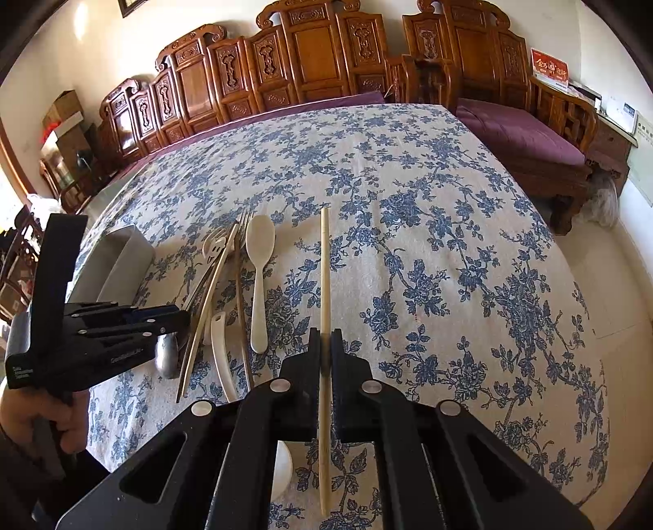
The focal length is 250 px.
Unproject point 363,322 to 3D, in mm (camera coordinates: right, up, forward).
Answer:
(31, -39, 200)

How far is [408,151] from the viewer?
35.7 cm

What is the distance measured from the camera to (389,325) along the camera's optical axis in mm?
194

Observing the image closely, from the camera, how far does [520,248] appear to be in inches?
8.32

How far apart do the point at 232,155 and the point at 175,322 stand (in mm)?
421

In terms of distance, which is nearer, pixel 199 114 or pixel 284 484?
pixel 284 484

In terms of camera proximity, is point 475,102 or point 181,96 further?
point 181,96

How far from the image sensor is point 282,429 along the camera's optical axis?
6.4cm

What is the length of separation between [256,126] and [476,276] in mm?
647

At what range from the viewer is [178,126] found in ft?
3.797

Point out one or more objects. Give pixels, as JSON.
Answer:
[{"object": "pale chopstick", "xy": [324, 265]}]

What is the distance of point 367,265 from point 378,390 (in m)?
0.166

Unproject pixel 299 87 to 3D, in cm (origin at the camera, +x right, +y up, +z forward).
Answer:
(-12.7, 93.9, 100.0)

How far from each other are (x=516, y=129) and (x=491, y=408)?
925mm

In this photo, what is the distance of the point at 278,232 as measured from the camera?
28.5 cm

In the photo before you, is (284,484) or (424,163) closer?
(284,484)

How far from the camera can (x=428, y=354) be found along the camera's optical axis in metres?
0.173

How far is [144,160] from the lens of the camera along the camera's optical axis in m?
1.199
